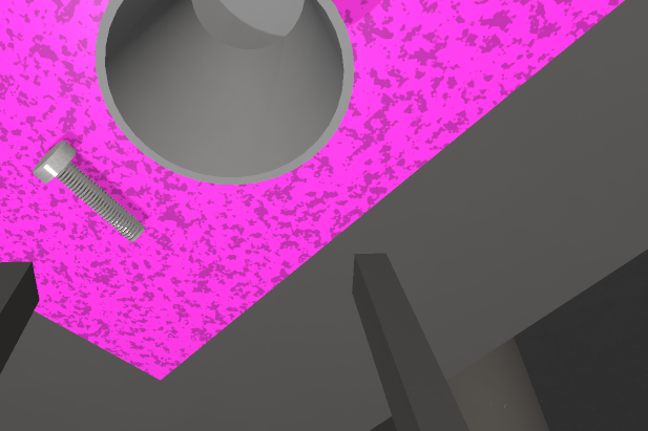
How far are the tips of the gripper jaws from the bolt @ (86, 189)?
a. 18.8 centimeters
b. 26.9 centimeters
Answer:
a. 18.8 centimeters
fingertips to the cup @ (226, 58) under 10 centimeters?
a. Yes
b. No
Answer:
b. No
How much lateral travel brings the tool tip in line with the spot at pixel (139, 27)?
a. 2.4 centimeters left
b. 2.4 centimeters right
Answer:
a. 2.4 centimeters left
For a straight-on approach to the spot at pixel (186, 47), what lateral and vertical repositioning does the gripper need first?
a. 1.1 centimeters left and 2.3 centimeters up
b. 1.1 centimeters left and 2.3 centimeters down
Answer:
a. 1.1 centimeters left and 2.3 centimeters up
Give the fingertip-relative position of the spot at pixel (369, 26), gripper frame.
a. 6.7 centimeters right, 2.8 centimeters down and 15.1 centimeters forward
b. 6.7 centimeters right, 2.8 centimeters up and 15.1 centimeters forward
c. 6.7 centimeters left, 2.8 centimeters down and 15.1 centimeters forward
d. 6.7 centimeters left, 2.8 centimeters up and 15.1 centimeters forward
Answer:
b. 6.7 centimeters right, 2.8 centimeters up and 15.1 centimeters forward
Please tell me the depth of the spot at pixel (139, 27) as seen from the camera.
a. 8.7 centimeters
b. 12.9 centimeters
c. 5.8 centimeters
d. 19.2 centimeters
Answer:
d. 19.2 centimeters
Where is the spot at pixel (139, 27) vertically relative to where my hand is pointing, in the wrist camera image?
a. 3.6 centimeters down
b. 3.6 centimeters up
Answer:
b. 3.6 centimeters up
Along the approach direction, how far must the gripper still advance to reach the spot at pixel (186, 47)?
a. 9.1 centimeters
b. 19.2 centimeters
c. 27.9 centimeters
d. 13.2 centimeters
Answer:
d. 13.2 centimeters
